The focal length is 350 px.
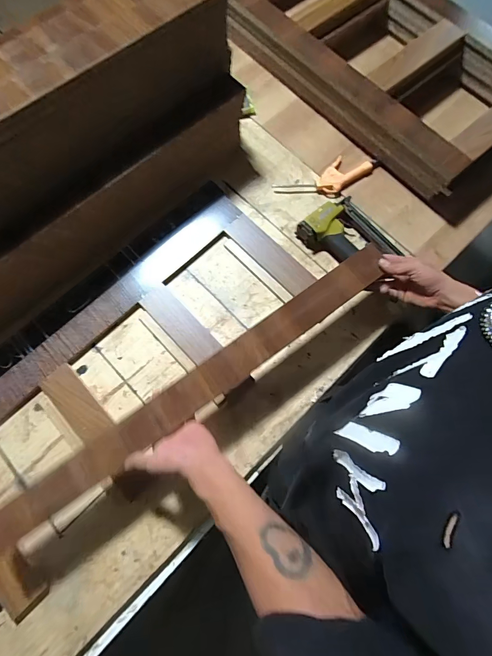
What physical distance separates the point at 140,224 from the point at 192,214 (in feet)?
0.369

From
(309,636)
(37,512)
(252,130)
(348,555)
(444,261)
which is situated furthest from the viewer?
(252,130)

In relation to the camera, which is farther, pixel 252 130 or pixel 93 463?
pixel 252 130

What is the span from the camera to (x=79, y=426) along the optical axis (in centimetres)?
63.5

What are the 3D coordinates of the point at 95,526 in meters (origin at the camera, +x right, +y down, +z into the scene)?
(-0.252, 0.329, 0.608)

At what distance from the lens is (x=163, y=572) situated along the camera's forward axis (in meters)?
0.611

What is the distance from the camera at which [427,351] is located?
29.1 centimetres

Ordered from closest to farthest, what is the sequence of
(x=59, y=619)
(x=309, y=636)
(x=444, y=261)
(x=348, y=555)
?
1. (x=309, y=636)
2. (x=348, y=555)
3. (x=59, y=619)
4. (x=444, y=261)

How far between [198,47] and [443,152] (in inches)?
20.40

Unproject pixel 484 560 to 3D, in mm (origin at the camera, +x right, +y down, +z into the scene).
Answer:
(99, 96, 157)

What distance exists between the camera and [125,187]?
62.1cm

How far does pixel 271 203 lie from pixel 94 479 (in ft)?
2.064

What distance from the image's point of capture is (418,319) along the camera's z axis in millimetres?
707

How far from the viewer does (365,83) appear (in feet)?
2.407

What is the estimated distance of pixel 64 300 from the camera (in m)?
0.695

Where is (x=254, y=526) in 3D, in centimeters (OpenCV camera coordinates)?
(0.8, 21.9, 41.0)

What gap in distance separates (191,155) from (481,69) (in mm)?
706

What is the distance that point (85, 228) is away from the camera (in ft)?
2.073

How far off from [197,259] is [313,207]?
289mm

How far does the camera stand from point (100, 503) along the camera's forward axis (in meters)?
0.618

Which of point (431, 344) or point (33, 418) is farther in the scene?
point (33, 418)

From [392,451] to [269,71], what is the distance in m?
0.976

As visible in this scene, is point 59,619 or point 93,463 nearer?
point 93,463
